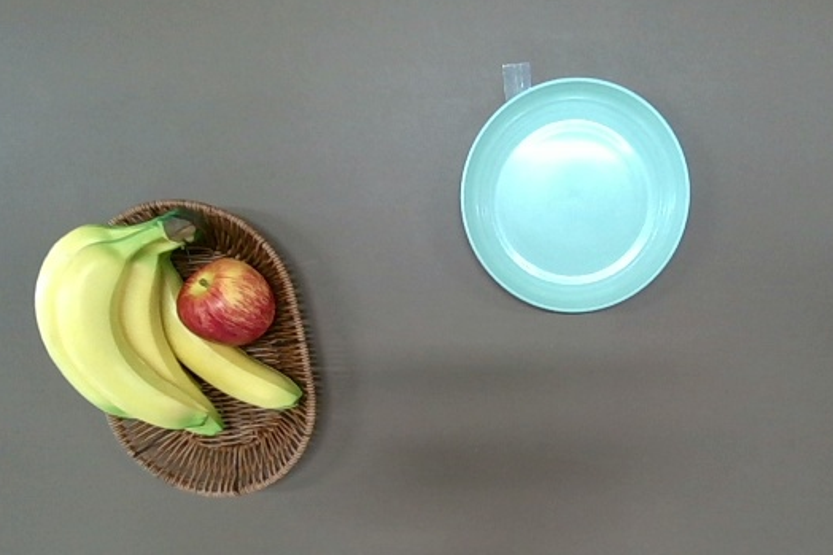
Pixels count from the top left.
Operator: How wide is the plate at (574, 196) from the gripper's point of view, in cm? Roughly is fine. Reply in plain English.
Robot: Best guess: 20 cm.
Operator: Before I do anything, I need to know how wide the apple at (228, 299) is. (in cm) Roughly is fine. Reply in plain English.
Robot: 7 cm
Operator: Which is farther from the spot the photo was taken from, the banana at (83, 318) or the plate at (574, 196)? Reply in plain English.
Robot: The plate is the more distant one.
